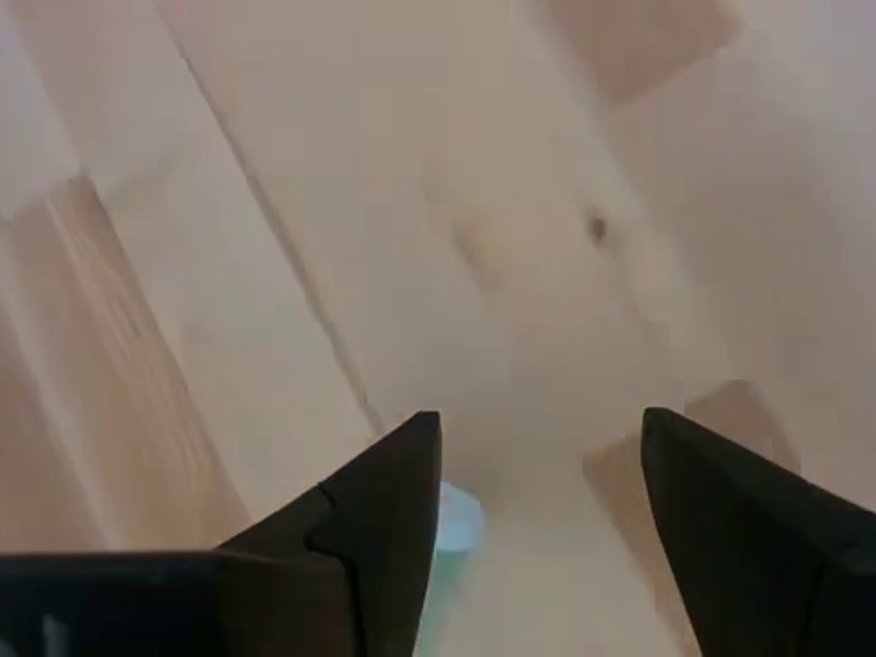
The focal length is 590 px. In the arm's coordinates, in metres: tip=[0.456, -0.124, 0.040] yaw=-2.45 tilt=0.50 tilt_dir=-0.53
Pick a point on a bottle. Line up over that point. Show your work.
Bottle: pixel (457, 521)
Where the gripper would land: (556, 428)
Offset right in the picture ≈ -0.026 m
Offset up in the picture ≈ -0.024 m
Picture right, in the arm's axes = (cos(yaw), sin(yaw)) = (cos(-2.45), sin(-2.45)) = (-0.770, -0.638)
Picture up, in the arm's axes = (-sin(yaw), cos(yaw)) = (0.638, -0.770)
Move = offset right · picture right + offset up · picture up = -0.026 · (-0.770, -0.638) + (-0.024) · (0.638, -0.770) = (0.005, 0.035) m
Goal = tip + move = (0.456, -0.124) + (0.005, 0.035) = (0.461, -0.089) m
Distance to move = √(0.005² + 0.035²) = 0.035 m
Lined up before moving (within 0.02 m)? 0.035 ≥ 0.02, so no
